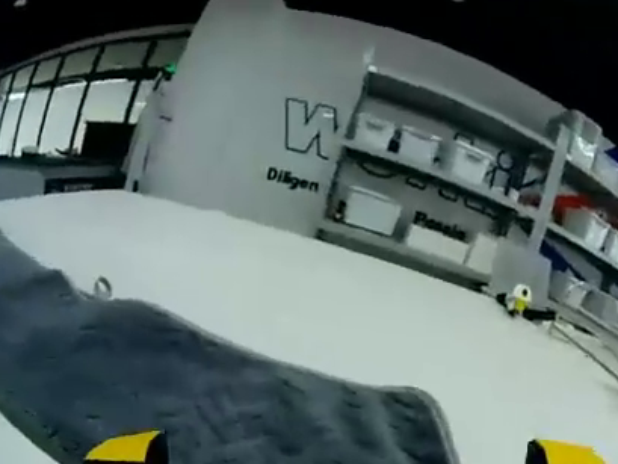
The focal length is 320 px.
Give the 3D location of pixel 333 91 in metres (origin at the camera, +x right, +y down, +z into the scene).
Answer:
(0.180, -1.237, 2.603)

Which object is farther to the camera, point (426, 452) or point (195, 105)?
point (195, 105)

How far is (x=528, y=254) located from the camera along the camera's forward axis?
171.5 centimetres

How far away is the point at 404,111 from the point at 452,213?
0.976 meters

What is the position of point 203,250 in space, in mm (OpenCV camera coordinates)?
(-197, 28, 576)

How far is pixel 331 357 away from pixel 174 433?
0.635 ft

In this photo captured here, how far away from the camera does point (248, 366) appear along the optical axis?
0.230 m

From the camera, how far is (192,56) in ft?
8.338

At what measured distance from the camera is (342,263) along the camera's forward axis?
77.4cm

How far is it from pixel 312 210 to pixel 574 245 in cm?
256.8

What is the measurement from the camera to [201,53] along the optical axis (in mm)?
2542

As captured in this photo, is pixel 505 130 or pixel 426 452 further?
pixel 505 130

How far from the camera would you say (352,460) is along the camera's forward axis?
0.153 m

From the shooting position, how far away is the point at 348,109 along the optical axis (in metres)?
2.610

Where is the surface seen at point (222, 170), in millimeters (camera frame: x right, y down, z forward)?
(-756, -564, 2732)

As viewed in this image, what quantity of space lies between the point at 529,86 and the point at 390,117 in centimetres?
149.1

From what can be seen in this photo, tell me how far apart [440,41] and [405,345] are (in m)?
3.006

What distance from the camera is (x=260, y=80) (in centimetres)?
261.7

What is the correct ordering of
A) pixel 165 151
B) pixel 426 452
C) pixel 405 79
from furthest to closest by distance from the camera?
pixel 165 151, pixel 405 79, pixel 426 452

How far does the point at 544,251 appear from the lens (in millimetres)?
2432

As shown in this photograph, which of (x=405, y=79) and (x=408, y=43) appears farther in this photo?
(x=408, y=43)

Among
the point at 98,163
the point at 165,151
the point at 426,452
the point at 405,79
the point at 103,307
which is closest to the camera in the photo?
the point at 426,452

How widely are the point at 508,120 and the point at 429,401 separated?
230.4 cm
